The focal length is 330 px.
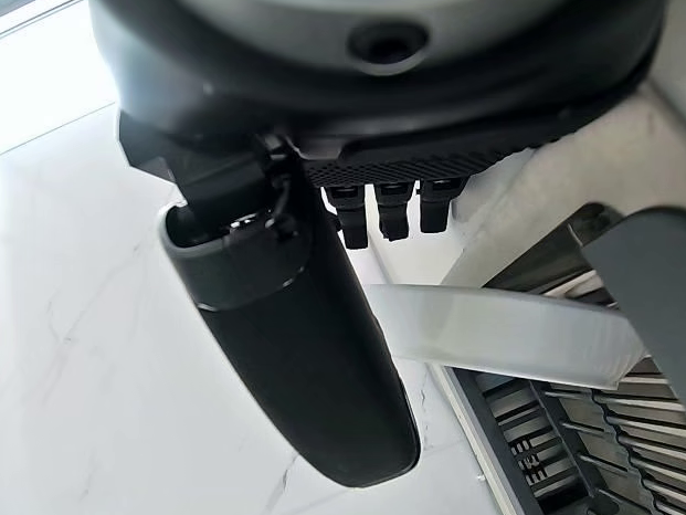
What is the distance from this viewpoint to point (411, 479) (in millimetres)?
432

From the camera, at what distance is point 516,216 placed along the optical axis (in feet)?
0.369

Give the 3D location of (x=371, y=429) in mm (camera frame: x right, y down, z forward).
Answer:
(7, 40, 76)

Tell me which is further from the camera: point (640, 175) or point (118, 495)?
point (118, 495)

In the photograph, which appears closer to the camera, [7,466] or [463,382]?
[463,382]

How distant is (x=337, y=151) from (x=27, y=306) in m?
0.716

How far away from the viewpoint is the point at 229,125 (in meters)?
0.052

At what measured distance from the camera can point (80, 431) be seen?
18.61 inches

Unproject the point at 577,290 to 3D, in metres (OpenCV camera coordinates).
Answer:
(0.097, 0.014, 0.137)

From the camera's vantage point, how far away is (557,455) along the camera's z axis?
311 millimetres

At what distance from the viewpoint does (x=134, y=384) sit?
0.488 meters

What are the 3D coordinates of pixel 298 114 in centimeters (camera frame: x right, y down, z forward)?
(-0.7, -2.1, 5.1)

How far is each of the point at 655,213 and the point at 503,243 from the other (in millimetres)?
49

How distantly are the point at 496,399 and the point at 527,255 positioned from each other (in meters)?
0.274

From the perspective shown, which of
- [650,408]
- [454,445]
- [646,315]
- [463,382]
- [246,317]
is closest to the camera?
[246,317]

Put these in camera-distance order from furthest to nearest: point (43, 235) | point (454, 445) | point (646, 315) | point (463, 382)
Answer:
point (43, 235) > point (454, 445) > point (463, 382) > point (646, 315)

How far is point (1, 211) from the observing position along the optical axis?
0.602 m

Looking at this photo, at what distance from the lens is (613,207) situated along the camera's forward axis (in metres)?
0.087

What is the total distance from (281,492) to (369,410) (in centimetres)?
46.2

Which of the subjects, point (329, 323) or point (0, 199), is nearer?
point (329, 323)

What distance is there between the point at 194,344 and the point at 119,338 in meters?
0.122

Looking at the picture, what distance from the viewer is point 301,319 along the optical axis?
0.063 meters

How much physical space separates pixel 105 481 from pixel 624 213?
24.78 inches
